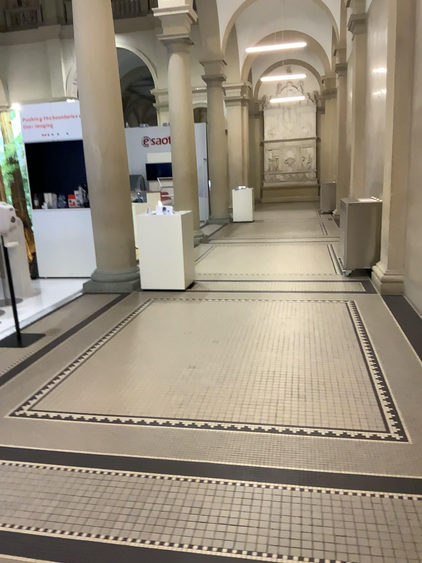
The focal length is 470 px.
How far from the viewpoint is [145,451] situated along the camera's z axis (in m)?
2.58

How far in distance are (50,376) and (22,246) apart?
1.46 metres

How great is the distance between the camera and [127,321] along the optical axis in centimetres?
487

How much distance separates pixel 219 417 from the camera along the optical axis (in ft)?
9.50

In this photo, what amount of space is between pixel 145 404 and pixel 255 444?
85 centimetres

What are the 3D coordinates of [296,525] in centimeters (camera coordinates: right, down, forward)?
(37, 106, 199)

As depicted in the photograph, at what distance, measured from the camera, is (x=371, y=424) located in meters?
2.72

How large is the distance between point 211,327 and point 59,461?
2.25 metres

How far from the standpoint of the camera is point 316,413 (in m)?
2.88

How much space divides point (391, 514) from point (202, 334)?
2550 mm

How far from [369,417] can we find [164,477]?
1.27 meters

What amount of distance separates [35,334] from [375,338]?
317 centimetres

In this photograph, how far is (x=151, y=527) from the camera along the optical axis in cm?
201

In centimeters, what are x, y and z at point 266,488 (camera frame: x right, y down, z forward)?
(27, 101, 223)

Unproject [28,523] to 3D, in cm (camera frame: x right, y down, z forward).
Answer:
(-80, 109, 207)

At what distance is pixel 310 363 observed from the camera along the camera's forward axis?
12.0 ft

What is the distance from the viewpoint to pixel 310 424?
2.77 meters

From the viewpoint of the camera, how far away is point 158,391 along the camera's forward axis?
10.8ft
